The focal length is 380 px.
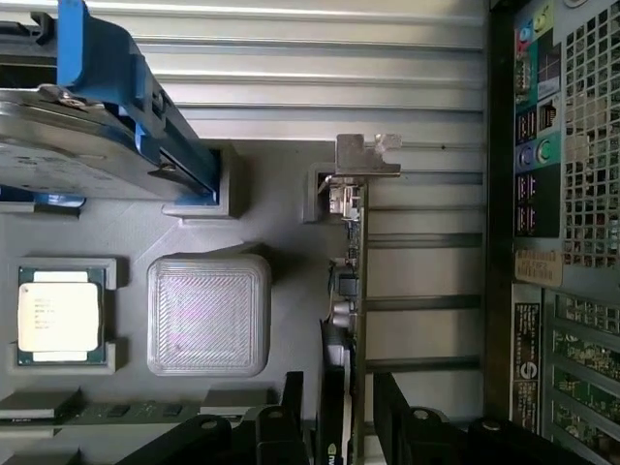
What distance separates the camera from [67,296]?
0.21 m

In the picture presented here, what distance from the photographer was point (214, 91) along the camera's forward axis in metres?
0.23

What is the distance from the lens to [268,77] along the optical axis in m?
0.24

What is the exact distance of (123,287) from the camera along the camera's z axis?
221 millimetres

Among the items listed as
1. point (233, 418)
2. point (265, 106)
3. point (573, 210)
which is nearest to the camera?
point (573, 210)

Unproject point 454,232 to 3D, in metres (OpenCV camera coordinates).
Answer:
(0.094, -0.003, 0.245)

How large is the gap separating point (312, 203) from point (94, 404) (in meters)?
0.17

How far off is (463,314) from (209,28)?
0.24m

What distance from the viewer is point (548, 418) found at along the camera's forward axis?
22.3cm

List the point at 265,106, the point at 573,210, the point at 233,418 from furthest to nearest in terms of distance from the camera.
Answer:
the point at 265,106, the point at 233,418, the point at 573,210

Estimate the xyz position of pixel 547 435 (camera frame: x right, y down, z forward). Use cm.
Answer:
(14.1, 11.7, 22.2)

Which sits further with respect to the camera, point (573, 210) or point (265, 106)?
point (265, 106)

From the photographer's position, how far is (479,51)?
0.25m

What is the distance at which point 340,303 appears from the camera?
0.17 m

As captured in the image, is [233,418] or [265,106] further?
[265,106]

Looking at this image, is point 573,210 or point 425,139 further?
point 425,139

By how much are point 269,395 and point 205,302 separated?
0.526 ft

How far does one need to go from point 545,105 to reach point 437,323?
13.9 centimetres

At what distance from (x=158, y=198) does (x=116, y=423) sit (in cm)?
12.0

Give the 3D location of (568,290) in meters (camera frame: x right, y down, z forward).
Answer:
(0.124, 0.025, 0.181)

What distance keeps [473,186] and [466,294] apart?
0.228ft

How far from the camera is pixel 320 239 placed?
23.3 cm

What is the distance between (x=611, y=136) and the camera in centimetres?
15.9
